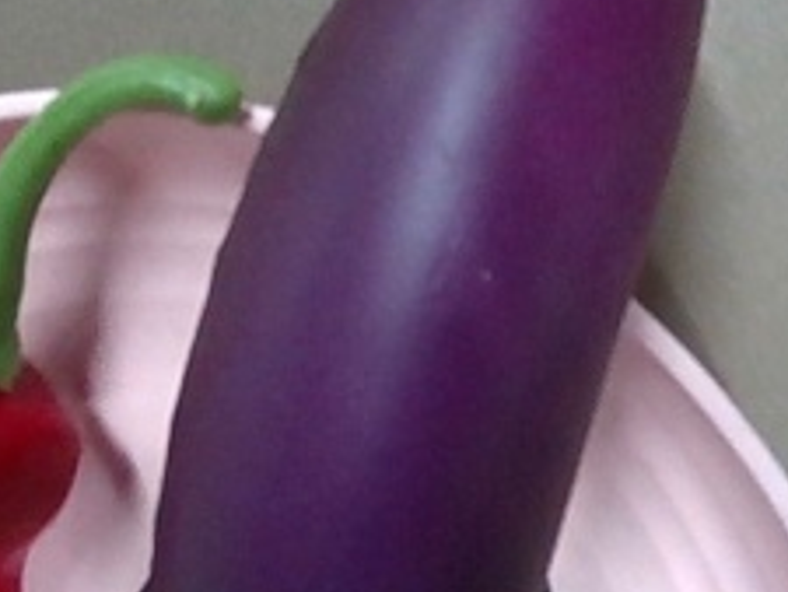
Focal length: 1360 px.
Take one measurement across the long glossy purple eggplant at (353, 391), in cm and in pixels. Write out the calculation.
Physical size ≈ 3.5 cm
Endpoints: (194, 350), (580, 450)
Apparent size = √((580 - 194)² + (450 - 350)²) = 399 px
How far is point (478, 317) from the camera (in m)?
0.108
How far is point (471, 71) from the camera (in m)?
0.110
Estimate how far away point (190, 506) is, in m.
0.118
